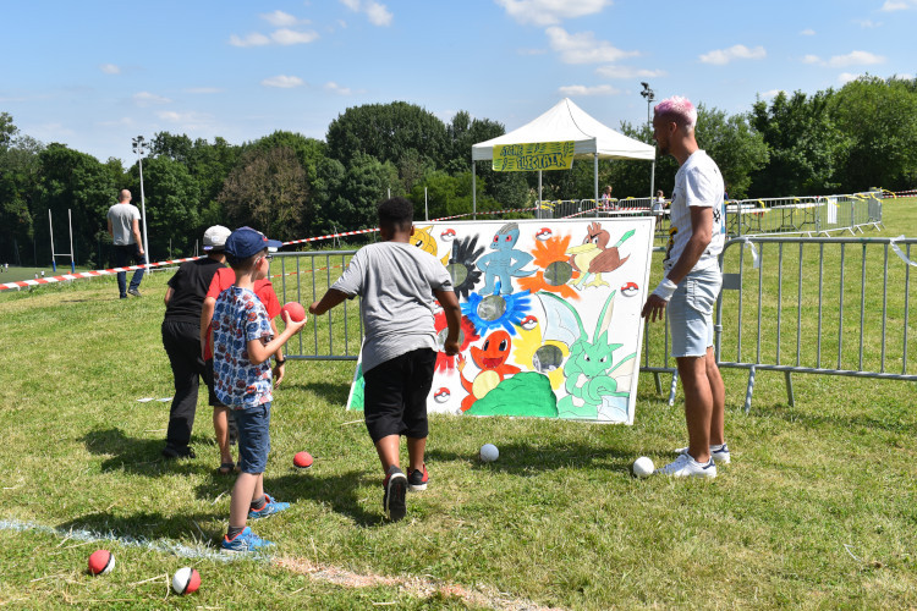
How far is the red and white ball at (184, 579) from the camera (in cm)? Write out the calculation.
Edges: (171, 580), (201, 580)
Actual size: about 13.1 cm
Size in pixels = 201 - 171 = 30 px
Focal length: about 710 px
Depth = focal length * actual size / size in pixels = 710 * 13.1 / 30 = 310.0 cm
